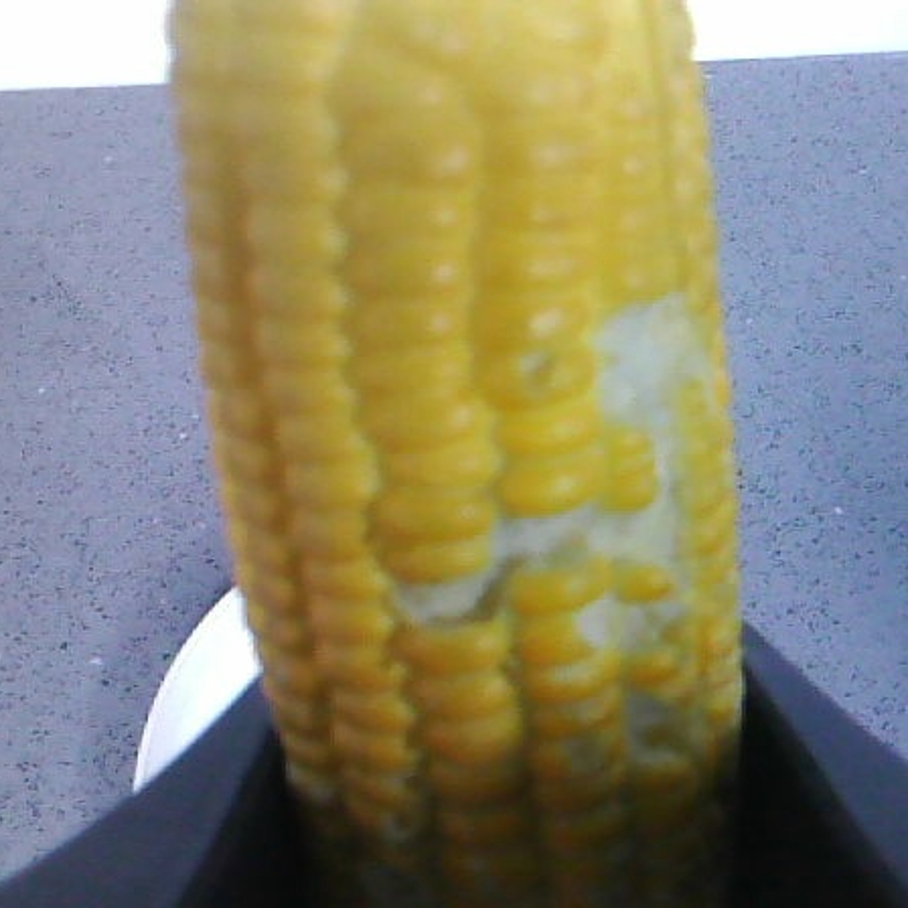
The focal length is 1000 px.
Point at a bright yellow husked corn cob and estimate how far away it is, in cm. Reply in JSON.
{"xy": [450, 234], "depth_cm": 7.5}
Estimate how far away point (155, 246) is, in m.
0.496
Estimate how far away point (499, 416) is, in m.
0.080
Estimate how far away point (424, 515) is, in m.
0.081
